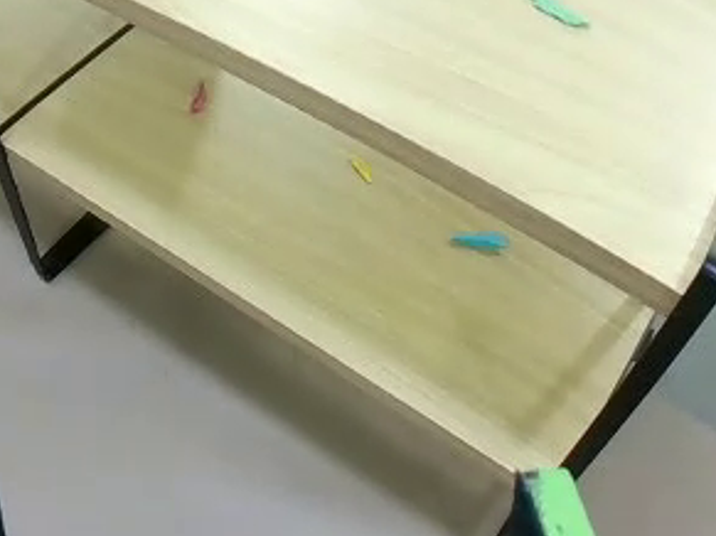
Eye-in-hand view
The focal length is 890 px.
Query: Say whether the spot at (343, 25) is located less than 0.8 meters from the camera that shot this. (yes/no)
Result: Yes
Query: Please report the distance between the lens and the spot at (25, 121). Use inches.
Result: 21.4 inches
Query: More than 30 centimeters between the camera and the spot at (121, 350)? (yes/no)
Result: Yes
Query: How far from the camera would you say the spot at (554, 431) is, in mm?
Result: 450 millimeters
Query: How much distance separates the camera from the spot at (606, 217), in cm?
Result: 29.4 centimeters
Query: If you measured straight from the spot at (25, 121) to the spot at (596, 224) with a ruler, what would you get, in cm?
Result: 39.6 centimeters
